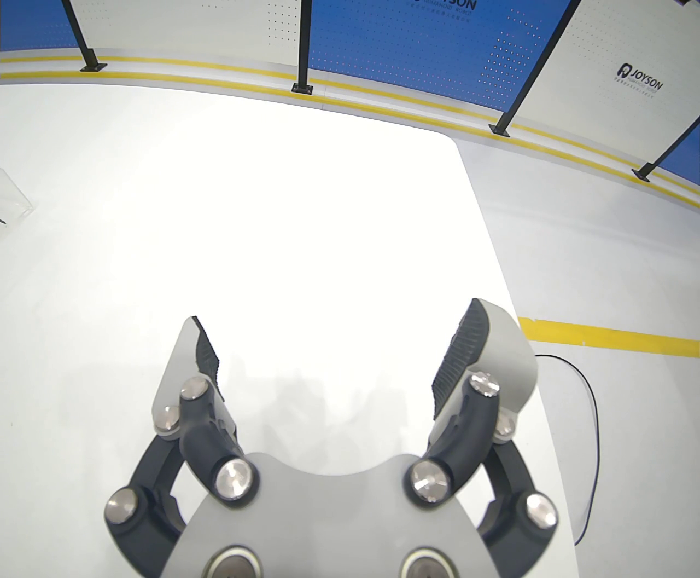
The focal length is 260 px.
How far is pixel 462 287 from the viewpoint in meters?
0.246

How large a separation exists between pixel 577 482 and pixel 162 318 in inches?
49.61

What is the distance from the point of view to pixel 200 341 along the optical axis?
100mm

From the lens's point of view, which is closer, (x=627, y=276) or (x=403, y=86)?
(x=627, y=276)

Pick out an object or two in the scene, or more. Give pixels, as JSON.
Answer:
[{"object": "black cable", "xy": [598, 436]}]

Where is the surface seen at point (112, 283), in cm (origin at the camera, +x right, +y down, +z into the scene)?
(-17.9, -0.1, 20.5)

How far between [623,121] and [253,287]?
117.89 inches

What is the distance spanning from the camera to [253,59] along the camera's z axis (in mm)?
1593

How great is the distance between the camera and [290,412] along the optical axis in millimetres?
170

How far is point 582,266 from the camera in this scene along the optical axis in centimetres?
132.6

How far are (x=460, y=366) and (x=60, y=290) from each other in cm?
27.7

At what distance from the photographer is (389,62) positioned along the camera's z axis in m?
1.600

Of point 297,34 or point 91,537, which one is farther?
point 297,34

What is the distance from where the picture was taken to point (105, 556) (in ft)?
0.391

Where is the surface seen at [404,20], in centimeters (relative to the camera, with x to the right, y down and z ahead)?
(35.5, -149.6, 141.9)

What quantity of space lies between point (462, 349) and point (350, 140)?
1.179 ft

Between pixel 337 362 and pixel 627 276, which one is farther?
pixel 627 276

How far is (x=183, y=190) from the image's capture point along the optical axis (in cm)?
27.3
